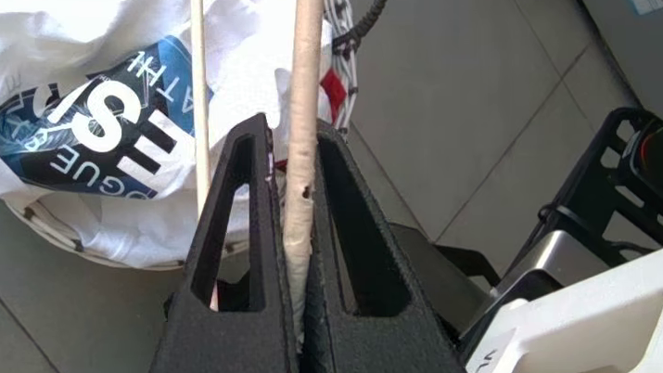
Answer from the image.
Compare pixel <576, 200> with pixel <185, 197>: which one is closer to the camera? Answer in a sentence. I'd say pixel <185, 197>.
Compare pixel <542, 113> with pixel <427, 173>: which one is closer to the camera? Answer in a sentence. I'd say pixel <427, 173>.
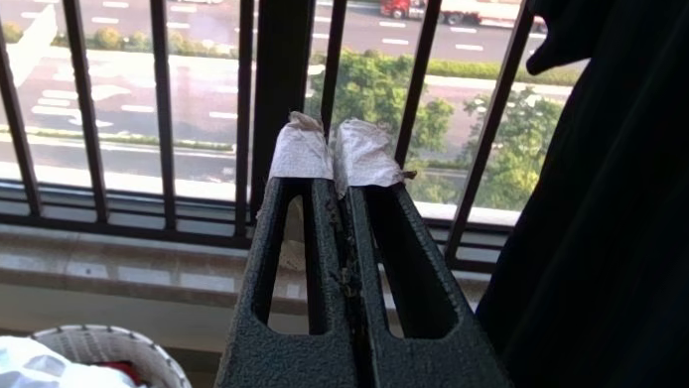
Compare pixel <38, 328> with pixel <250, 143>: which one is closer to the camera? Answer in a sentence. I'd say pixel <250, 143>.
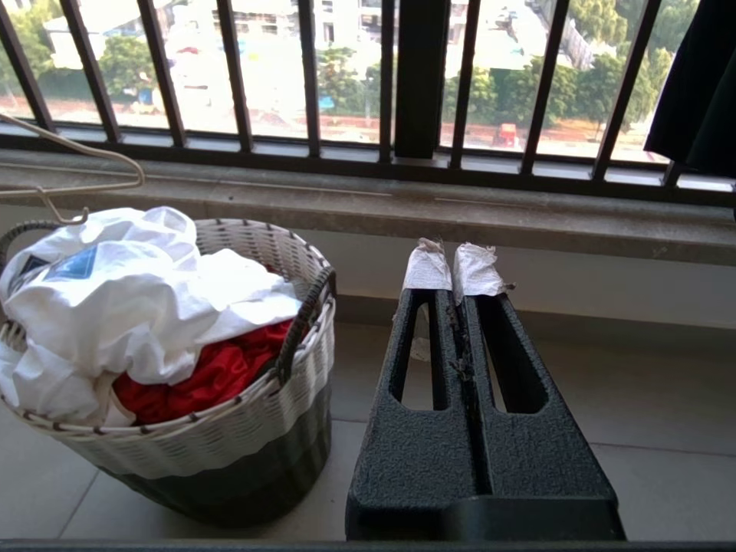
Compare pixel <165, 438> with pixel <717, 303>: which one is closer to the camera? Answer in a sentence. I'd say pixel <165, 438>.
